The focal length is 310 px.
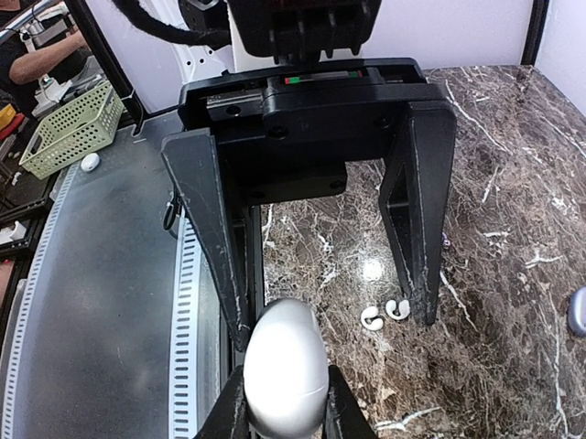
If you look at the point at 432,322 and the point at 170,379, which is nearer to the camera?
the point at 432,322

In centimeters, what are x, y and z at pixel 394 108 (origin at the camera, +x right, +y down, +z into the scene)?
(4.0, -4.1, 10.5)

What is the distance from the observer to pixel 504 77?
537 mm

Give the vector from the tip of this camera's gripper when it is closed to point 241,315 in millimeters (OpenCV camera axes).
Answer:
(-14, -21, 5)

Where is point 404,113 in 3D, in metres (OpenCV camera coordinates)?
(0.043, -0.039, 0.103)

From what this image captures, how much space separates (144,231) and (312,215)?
0.272m

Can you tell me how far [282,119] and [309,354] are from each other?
0.252 ft

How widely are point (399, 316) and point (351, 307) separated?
0.058 metres

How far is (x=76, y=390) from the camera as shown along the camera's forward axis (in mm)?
339

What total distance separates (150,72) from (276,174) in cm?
62.8

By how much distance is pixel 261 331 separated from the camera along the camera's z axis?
8.8 cm

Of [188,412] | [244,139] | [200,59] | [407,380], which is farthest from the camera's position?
[200,59]

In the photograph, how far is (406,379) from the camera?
0.289 meters

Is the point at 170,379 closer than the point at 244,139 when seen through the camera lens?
No

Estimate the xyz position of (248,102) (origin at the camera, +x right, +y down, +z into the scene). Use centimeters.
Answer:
(-1.4, -4.5, 11.5)

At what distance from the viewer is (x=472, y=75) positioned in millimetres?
556

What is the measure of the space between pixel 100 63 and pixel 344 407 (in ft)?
2.426

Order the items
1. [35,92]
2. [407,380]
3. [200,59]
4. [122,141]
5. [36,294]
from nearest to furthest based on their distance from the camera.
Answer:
1. [407,380]
2. [200,59]
3. [36,294]
4. [122,141]
5. [35,92]

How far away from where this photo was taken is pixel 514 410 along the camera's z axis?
0.766ft

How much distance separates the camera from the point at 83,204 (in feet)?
1.826

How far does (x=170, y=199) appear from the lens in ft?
1.655

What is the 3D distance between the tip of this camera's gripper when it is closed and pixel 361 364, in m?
0.254

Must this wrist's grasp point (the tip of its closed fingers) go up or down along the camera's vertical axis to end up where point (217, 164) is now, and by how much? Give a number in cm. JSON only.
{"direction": "up", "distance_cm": 7.0}

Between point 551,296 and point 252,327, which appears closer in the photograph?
point 252,327

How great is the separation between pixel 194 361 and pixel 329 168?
307 mm

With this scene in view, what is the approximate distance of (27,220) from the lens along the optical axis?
57.9 cm

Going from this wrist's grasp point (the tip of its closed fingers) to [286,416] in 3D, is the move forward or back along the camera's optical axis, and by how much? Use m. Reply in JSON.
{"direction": "back", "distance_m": 0.025}
